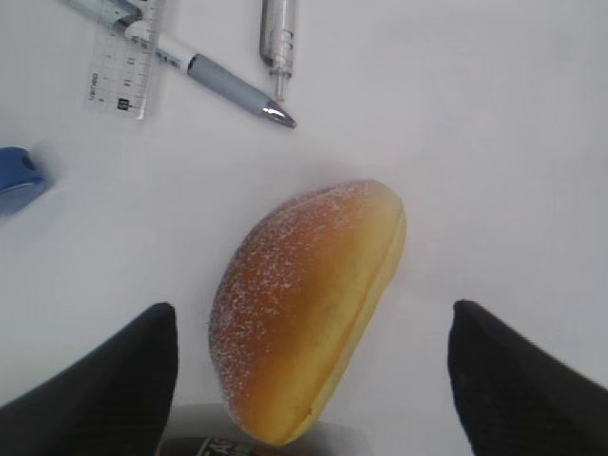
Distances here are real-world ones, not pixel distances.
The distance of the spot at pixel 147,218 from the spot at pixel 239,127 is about 0.063 metres.
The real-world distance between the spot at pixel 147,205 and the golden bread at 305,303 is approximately 0.102 metres.
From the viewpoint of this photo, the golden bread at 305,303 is 0.168 metres away.
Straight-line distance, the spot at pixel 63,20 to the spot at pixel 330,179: 0.146 metres.
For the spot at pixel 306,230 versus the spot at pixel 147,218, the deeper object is the spot at pixel 147,218.
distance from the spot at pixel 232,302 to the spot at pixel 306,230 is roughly 0.038 metres
